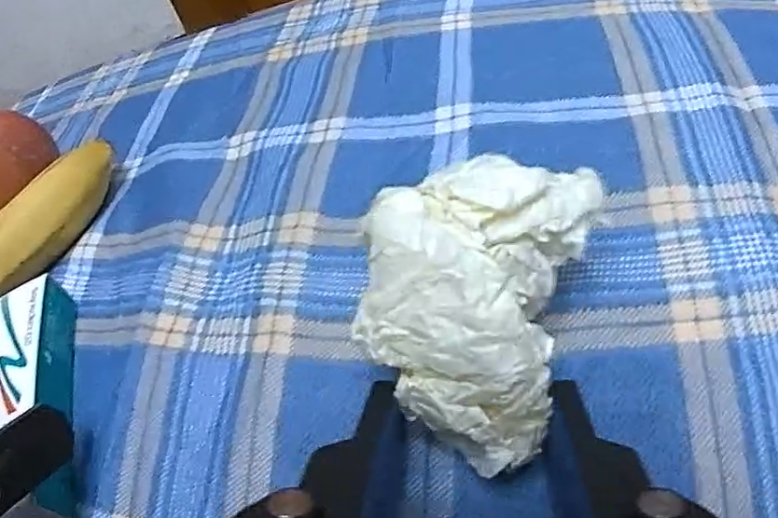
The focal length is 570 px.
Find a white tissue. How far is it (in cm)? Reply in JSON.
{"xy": [470, 247], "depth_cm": 11.4}
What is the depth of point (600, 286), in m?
0.149
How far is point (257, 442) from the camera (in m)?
0.138
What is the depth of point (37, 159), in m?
0.207
